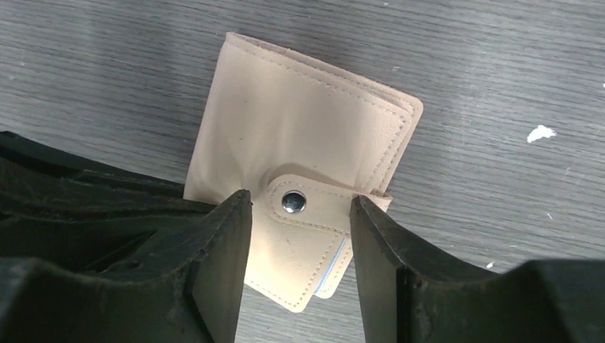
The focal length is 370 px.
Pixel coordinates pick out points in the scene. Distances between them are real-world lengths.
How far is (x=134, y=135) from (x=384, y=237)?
12.2 cm

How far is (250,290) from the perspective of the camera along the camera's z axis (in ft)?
0.620

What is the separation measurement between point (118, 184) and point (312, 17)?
92mm

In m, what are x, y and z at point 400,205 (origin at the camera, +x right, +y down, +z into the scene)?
(0.043, 0.015, 0.161)

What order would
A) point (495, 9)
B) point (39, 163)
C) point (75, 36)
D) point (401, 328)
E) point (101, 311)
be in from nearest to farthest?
point (101, 311) → point (401, 328) → point (39, 163) → point (495, 9) → point (75, 36)

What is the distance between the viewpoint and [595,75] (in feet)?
0.435

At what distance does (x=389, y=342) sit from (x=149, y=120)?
13.1 cm

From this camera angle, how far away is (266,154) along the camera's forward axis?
0.141 metres

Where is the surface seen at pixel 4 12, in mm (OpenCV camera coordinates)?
(-123, -66, 151)

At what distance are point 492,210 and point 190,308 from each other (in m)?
0.133

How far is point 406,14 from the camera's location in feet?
0.436

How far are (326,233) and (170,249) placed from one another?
0.243 feet

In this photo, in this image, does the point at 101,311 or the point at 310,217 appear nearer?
the point at 101,311

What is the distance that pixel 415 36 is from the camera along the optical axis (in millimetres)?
135

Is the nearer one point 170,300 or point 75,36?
point 170,300

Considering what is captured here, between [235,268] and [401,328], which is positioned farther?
[235,268]

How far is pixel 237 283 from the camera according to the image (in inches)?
4.83

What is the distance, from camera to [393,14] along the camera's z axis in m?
0.133

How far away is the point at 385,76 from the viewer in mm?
142

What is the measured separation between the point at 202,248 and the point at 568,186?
0.147 m

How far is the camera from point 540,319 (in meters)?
0.036

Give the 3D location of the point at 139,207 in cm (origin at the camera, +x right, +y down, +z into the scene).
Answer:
(-5.1, 1.1, 11.5)

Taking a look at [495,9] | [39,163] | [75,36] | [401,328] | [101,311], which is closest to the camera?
[101,311]
